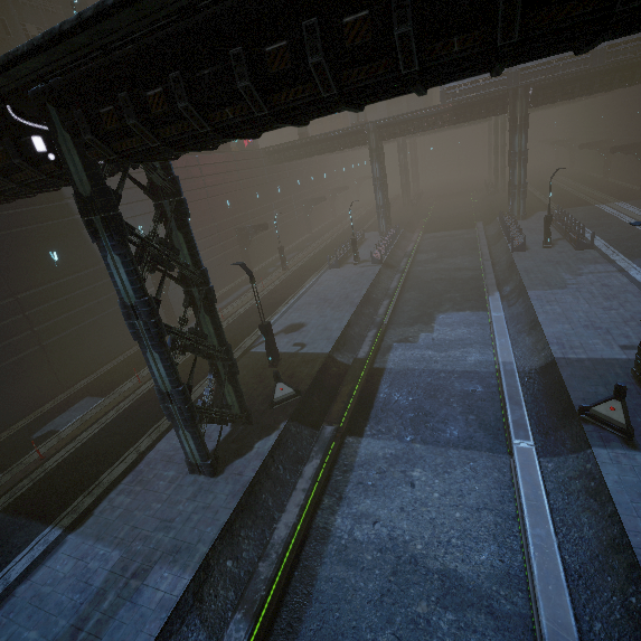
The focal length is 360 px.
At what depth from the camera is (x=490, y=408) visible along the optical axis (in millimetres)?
14718

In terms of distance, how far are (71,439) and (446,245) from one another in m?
35.0

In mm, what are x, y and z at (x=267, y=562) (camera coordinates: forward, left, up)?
(9862, 1445, -6511)

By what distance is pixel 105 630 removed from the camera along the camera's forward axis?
865 centimetres

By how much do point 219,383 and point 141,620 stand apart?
718cm

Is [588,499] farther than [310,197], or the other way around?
[310,197]

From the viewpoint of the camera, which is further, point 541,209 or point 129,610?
point 541,209

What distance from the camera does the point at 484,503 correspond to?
1113 centimetres

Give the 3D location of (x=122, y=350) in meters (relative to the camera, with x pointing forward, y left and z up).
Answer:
(24.04, 13.53, -2.00)

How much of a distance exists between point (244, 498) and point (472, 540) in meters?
6.80

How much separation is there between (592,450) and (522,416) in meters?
2.32

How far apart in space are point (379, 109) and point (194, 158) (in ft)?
127

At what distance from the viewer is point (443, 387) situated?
54.0 feet

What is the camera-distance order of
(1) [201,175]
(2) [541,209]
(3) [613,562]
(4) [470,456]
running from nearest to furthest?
(3) [613,562] → (4) [470,456] → (1) [201,175] → (2) [541,209]

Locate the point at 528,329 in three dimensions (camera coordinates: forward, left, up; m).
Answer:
(18.74, -10.64, -0.41)

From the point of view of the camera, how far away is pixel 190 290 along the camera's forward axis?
12.4 metres

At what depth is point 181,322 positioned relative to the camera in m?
12.2

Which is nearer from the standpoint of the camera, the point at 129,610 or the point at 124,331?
the point at 129,610

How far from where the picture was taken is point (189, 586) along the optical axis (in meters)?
9.37

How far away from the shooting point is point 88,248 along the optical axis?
71.7ft

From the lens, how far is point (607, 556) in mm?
8872

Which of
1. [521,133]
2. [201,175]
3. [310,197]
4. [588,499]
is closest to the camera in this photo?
[588,499]

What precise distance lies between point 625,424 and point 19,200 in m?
27.6
